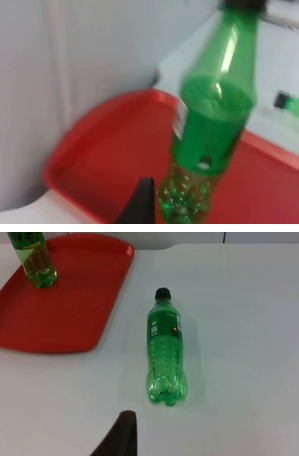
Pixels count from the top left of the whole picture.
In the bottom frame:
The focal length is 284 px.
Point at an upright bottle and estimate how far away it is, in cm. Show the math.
Pixel: (33, 257)
Opposite edges: (20, 262), (47, 251)
Apparent size = √((47 - 20)² + (262 - 251)²) = 29 px
True size ≈ 5.9 cm
Depth = focal length · true size / apparent size = 284 · 5.9 / 29 = 57.8 cm
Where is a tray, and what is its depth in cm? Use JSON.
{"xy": [61, 311], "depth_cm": 58.9}
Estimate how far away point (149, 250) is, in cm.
75.1
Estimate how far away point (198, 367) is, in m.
0.48
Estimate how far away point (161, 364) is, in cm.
42.7
